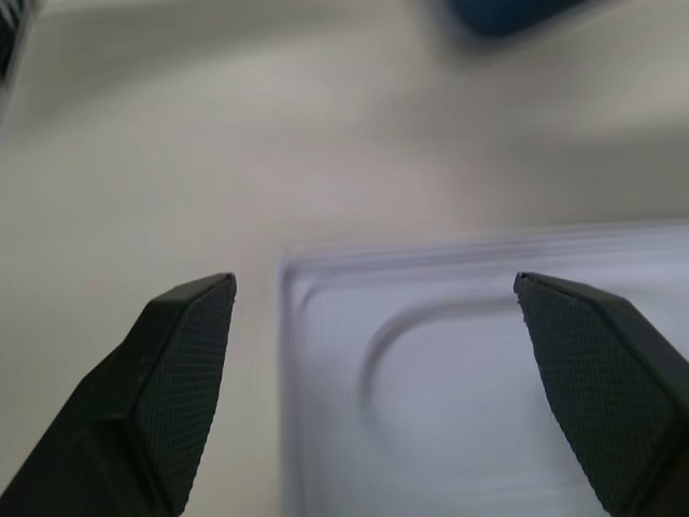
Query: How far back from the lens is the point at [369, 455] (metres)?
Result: 0.11
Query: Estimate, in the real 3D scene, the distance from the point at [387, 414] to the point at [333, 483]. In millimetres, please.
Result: 23
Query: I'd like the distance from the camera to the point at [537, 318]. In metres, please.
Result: 0.09
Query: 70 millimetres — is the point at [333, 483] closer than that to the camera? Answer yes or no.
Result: No
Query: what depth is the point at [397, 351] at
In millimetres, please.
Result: 130
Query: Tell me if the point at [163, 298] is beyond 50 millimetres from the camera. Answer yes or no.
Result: Yes
